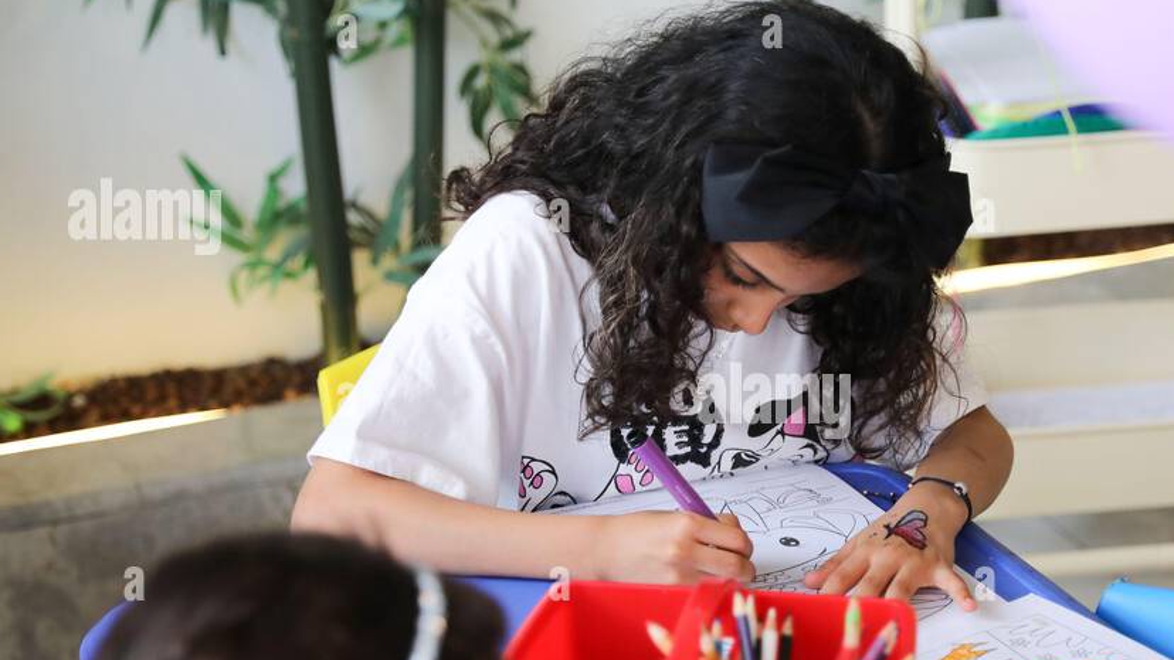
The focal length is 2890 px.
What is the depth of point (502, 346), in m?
1.887
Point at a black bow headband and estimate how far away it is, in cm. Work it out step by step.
Position in the image: (824, 187)
Edge pixels: (705, 184), (971, 208)
Span in pixels = √((971 − 705)² + (208 − 184)²) = 267 px
Real span ≈ 16.4 cm
Depth = focal length × real span ÷ span in pixels = 2890 × 16.4 ÷ 267 = 177.5 cm
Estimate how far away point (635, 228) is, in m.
1.851
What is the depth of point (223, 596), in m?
1.232
